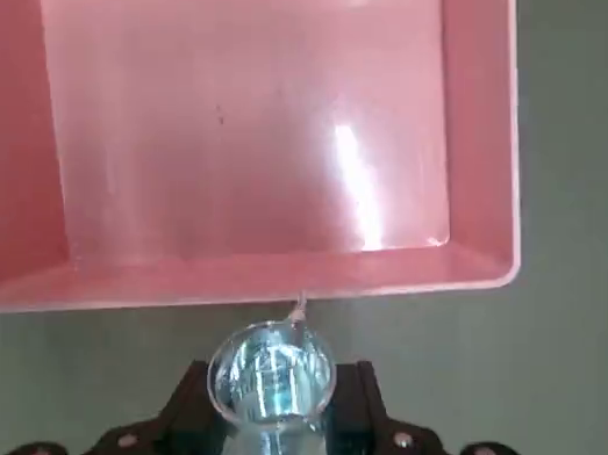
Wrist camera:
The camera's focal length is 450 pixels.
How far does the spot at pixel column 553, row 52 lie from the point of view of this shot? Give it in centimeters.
The depth is 33.6 centimetres.
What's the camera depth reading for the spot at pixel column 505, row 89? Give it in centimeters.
About 24.4 centimetres.
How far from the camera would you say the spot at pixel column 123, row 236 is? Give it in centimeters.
The spot at pixel column 123, row 236 sits about 35.4 centimetres away.
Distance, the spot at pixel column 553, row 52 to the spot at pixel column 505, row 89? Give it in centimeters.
My estimate is 13.2 centimetres.
